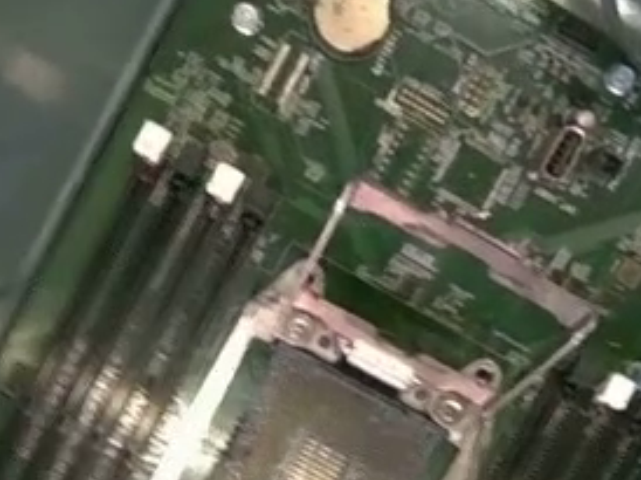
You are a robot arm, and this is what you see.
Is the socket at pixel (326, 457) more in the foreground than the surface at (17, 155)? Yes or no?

no

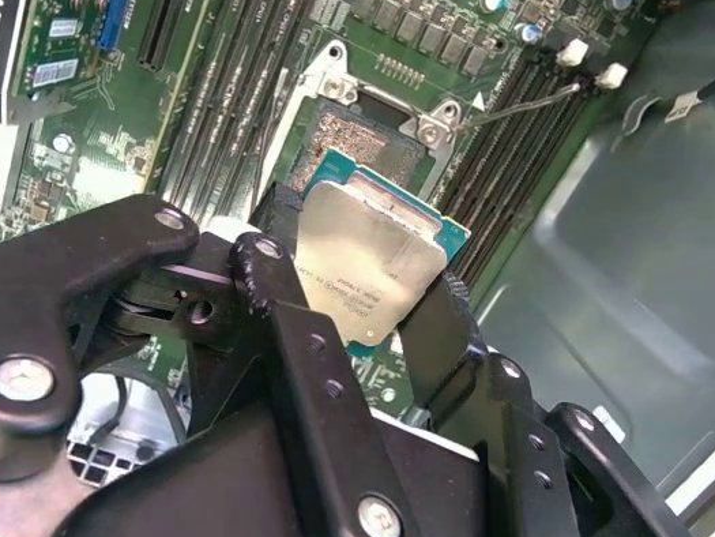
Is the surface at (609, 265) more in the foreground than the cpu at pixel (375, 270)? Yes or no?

no

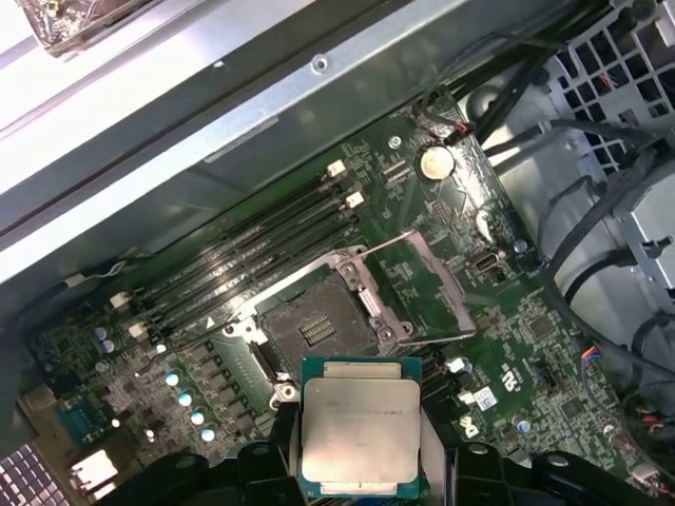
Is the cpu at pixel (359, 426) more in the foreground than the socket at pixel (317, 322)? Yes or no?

yes

